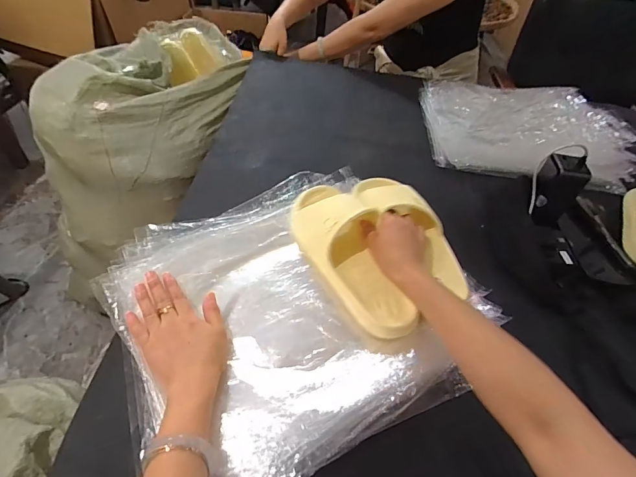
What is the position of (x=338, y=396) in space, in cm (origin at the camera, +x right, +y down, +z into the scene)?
(2.3, 17.6, 41.5)

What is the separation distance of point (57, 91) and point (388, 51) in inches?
36.85

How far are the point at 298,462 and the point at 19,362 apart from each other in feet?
4.06

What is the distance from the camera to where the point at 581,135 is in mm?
799

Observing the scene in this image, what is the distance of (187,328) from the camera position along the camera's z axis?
42.4 centimetres

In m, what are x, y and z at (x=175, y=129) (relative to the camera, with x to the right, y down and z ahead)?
(-0.362, -0.278, 0.951)

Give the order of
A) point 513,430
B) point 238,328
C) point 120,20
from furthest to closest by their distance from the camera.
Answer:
point 120,20 → point 238,328 → point 513,430

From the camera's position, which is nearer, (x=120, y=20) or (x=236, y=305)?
(x=236, y=305)

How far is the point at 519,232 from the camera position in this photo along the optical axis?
570 mm

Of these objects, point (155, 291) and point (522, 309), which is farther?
point (522, 309)

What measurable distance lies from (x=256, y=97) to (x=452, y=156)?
456mm

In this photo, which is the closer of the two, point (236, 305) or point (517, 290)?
point (236, 305)

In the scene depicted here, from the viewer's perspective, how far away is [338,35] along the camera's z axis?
1.04 metres

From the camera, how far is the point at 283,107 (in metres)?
0.85

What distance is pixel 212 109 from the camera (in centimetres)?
99.1

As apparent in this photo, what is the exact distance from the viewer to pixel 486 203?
624 mm

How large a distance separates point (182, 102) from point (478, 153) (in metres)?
0.73

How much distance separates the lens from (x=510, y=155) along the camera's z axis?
0.76 metres

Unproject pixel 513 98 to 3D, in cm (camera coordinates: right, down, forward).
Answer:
(47.5, -34.0, 90.6)

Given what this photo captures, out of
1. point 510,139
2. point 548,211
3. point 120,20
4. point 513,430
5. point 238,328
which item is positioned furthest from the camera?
point 120,20

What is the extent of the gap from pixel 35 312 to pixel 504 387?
1.49 meters

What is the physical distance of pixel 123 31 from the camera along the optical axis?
1.65 metres

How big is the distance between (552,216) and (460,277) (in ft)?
0.74
